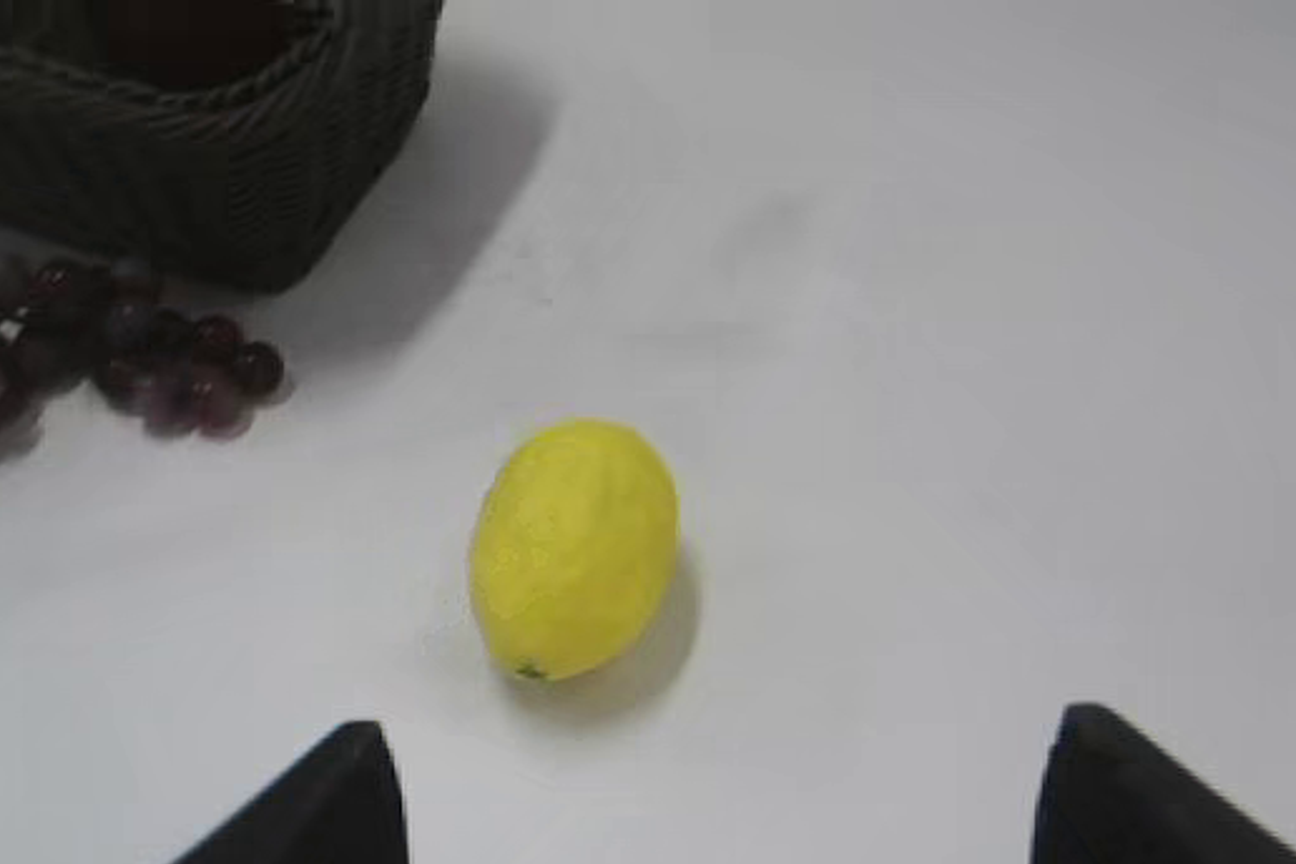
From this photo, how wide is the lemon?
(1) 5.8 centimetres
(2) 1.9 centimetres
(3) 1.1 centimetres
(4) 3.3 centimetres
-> (1) 5.8 centimetres
